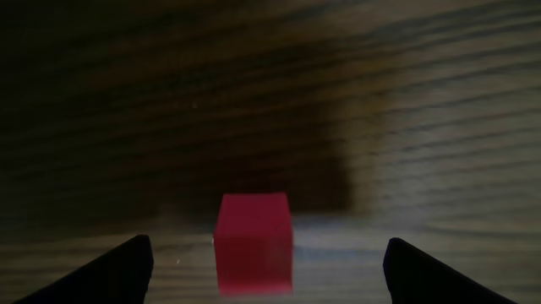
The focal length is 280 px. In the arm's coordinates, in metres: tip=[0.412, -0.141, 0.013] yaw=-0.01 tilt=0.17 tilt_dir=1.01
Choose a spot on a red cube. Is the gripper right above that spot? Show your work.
Red cube: pixel (253, 241)
Spot straight below the gripper: (265, 253)
Gap right in the image ≈ -0.003 m
Gap up in the image ≈ 0.009 m
Image right, in the arm's axes = (cos(yaw), sin(yaw)) = (cos(-0.01), sin(-0.01)) = (1.000, -0.010)
Image up, in the arm's axes = (-sin(yaw), cos(yaw)) = (0.010, 1.000)
Move = gap right * image right + gap up * image up = -0.003 * (1.000, -0.010) + 0.009 * (0.010, 1.000) = (-0.003, 0.009) m
Goal = tip + move = (0.412, -0.141) + (-0.003, 0.009) = (0.409, -0.132) m
Length of the move = sqrt((-0.003)^2 + 0.009^2) = 0.009 m
Lined up (within 0.02 m)? 0.009 < 0.02, so yes
